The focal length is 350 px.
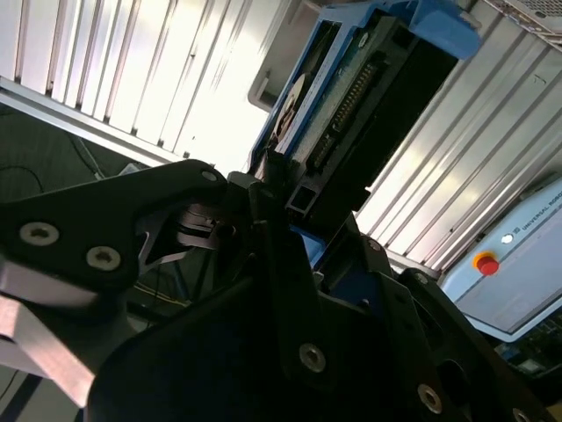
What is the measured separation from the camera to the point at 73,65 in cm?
45.5

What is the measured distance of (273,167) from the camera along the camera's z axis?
0.447 feet

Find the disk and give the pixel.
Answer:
(351,97)

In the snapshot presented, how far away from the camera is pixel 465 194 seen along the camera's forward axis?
21.40 inches

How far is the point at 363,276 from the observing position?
11.0 cm

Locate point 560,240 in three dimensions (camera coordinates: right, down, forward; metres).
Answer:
(0.447, 0.049, 0.547)

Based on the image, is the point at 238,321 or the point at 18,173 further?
the point at 18,173

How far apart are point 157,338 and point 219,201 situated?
5.3 centimetres

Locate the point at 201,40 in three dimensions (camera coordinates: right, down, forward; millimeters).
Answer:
(-98, -213, 437)

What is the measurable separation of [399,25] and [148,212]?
0.270 feet

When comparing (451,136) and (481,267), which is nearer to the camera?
(451,136)

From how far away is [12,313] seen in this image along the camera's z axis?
6.5 cm

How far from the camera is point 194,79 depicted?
463 millimetres

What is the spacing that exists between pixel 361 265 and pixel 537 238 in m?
0.572

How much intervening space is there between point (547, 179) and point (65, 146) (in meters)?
1.552

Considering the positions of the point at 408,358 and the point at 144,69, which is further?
the point at 144,69

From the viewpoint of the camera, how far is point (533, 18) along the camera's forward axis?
0.369 meters

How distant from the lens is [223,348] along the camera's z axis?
0.216 ft
